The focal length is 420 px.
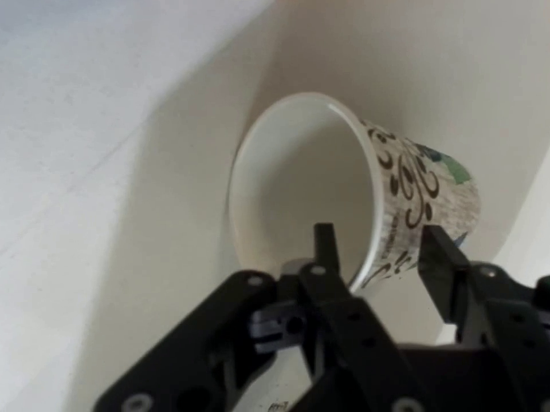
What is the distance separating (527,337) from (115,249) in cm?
16.5

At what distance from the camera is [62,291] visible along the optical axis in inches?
7.41

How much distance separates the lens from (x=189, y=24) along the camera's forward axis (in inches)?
7.06

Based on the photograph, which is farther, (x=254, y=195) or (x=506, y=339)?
(x=254, y=195)

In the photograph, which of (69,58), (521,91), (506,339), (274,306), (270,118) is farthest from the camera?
(521,91)

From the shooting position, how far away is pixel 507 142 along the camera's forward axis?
322 mm

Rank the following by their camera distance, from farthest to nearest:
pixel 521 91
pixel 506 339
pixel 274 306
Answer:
pixel 521 91 > pixel 274 306 > pixel 506 339

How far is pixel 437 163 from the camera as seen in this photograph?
190mm

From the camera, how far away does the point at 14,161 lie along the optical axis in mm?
164

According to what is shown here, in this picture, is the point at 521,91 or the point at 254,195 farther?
the point at 521,91

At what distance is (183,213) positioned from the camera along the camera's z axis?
0.20 metres

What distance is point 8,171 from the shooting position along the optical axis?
0.16 m

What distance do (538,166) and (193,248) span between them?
31.1cm

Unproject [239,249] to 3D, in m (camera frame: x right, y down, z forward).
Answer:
(-0.018, 0.023, 0.220)

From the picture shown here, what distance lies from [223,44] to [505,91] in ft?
0.73

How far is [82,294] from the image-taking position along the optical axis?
193mm

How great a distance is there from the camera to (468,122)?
290 millimetres

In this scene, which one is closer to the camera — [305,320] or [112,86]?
[305,320]

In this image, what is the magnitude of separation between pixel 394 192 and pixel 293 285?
2.05 inches

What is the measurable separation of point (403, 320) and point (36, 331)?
0.813ft

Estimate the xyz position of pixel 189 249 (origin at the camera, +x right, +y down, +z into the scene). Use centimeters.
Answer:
(-4.2, 2.2, 21.2)

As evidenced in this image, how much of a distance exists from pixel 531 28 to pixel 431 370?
0.30m

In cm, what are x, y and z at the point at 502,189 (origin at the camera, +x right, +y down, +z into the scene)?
(18.9, -1.4, 33.8)
